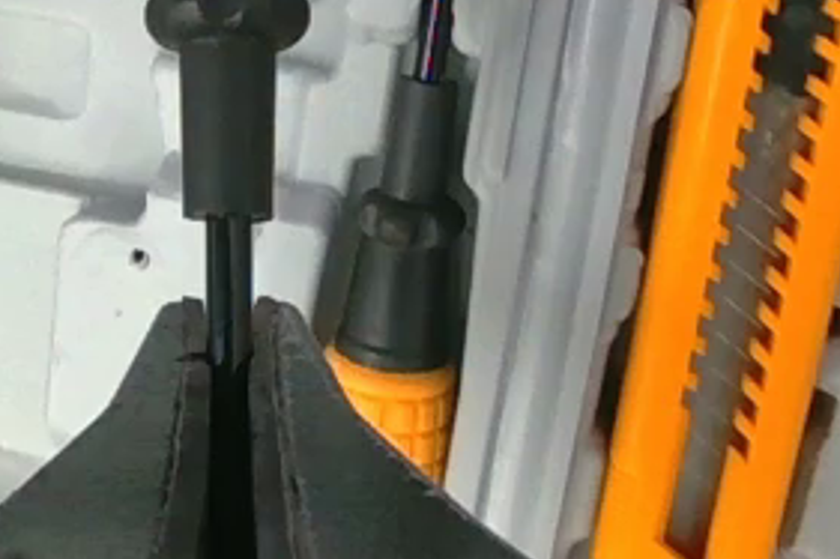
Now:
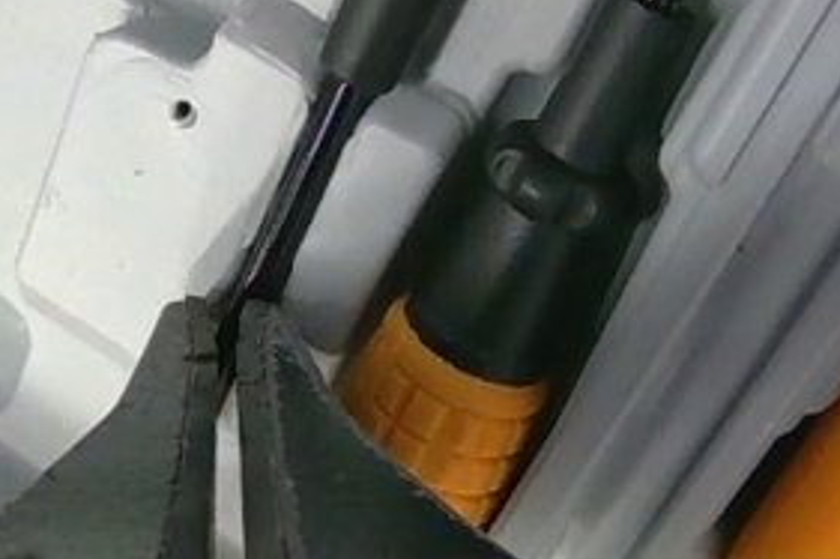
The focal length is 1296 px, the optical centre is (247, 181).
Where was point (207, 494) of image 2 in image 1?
on the gripper
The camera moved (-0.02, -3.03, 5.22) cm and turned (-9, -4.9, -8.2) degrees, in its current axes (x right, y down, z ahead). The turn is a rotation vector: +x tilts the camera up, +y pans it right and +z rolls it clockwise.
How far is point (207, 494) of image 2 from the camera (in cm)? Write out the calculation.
Same point in image 1: it moves with the camera, so can't triangulate
Depth ≈ 8.9 cm
